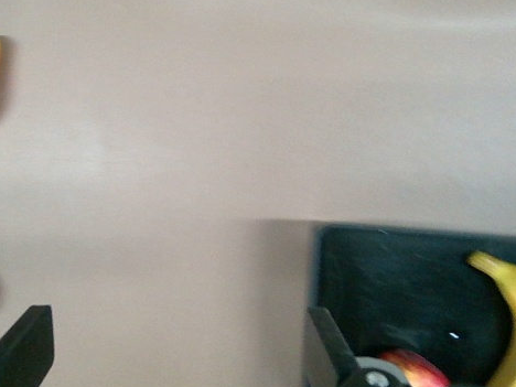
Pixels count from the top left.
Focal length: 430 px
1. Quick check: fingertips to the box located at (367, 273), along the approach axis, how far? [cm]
28.0 centimeters
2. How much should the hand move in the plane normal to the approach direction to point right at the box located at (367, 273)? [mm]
right 181 millimeters and down 74 millimeters
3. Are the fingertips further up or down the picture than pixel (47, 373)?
up
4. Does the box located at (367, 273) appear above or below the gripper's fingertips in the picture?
above
